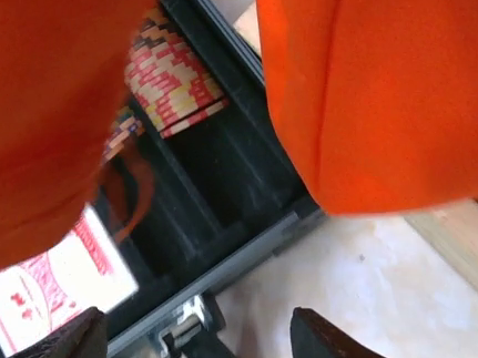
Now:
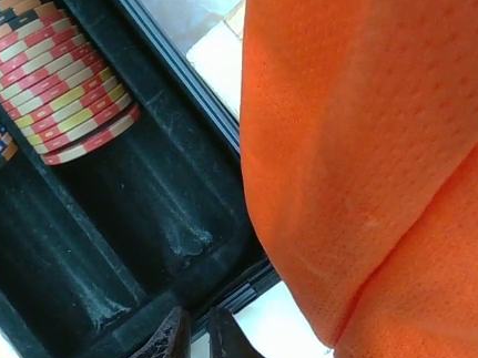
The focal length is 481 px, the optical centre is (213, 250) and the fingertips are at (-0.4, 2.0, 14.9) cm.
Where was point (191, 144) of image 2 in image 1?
[260, 120]
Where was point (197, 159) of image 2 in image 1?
[266, 131]
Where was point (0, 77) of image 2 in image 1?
[139, 79]
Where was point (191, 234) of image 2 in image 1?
[263, 193]
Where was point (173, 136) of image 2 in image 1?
[249, 116]
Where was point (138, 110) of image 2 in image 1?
[227, 100]
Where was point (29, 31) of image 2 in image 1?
[159, 49]
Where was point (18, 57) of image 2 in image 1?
[151, 65]
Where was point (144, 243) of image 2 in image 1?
[232, 205]
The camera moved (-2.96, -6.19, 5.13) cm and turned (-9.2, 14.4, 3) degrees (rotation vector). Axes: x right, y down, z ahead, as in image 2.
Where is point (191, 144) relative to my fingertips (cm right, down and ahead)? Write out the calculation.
Match in image 1: (260, 120)
Lens distortion: small
With the camera's turn undone = (260, 120) rotated by (9.2, -14.4, -3) degrees = (128, 31)
Disparity in y = 31 − 144 = -113 px
Pixels from centre = 31 − 250 = -219 px
Depth = (focal length × move down − pixels from centre × move ahead) ÷ disparity = (481 × (-6.19) − (-219) × 5.13) ÷ (-113) = (-2977.39 − (-1123.47)) ÷ (-113) = -1853.92 ÷ (-113) = 16.4 cm
Right of the camera = (x − centre x) × depth ÷ focal length = (191 − 213) × 16.4 ÷ 481 = -0.8 cm
Down from the camera = (y − centre y) × depth ÷ focal length = (144 − 250) × 16.4 ÷ 481 = -3.6 cm
Offset = (right, down, depth) − fingertips = (-0.8, -3.6, 16.4) − (-0.4, 2.0, 14.9) = (-0.4, -5.6, 1.5) cm
Would the fingertips close on that exact spot? no
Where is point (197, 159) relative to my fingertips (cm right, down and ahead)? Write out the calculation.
Match in image 1: (266, 131)
Lens distortion: small
With the camera's turn undone = (266, 131) rotated by (9.2, -14.4, -3) degrees = (135, 44)
Disparity in y = 44 − 159 = -115 px
Pixels from centre = 44 − 250 = -206 px
Depth = (focal length × move down − pixels from centre × move ahead) ÷ disparity = (481 × (-6.19) − (-206) × 5.13) ÷ (-115) = (-2977.39 − (-1056.78)) ÷ (-115) = -1920.61 ÷ (-115) = 16.7 cm
Right of the camera = (x − centre x) × depth ÷ focal length = (197 − 213) × 16.7 ÷ 481 = -0.6 cm
Down from the camera = (y − centre y) × depth ÷ focal length = (159 − 250) × 16.7 ÷ 481 = -3.2 cm
Offset = (right, down, depth) − fingertips = (-0.6, -3.2, 16.7) − (-0.4, 2.0, 14.9) = (-0.2, -5.2, 1.8) cm
Would the fingertips close on that exact spot? no
